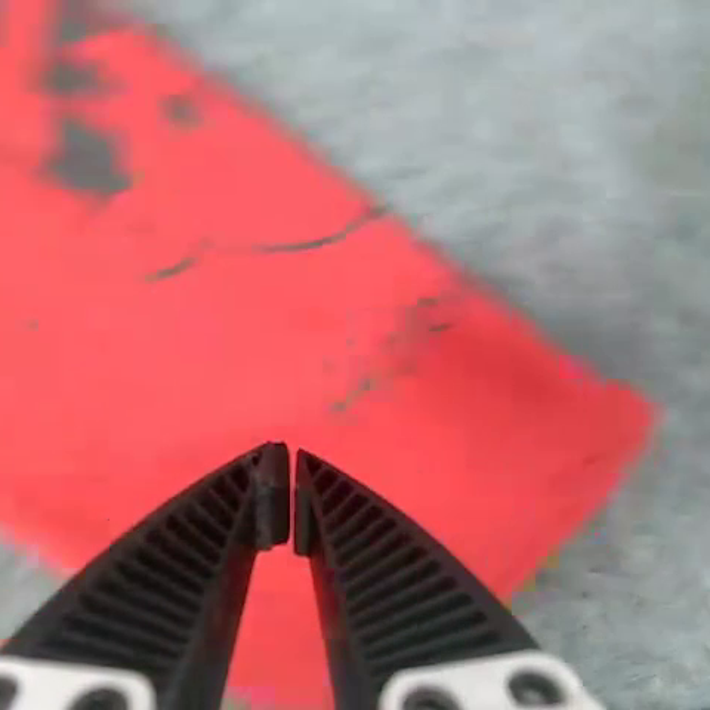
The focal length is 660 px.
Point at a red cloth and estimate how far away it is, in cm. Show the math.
Location: (71, 346)
Edges: (68, 568), (292, 141)
Size in the image = sqrt((292 - 68)^2 + (568 - 141)^2) = 482 px
Actual size ≈ 14.6 cm
Distance = focal length * actual size / size in the image = 660 * 14.6 / 482 = 20.0 cm
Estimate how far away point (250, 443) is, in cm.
20.2
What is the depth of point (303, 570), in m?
0.22
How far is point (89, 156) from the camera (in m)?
0.17
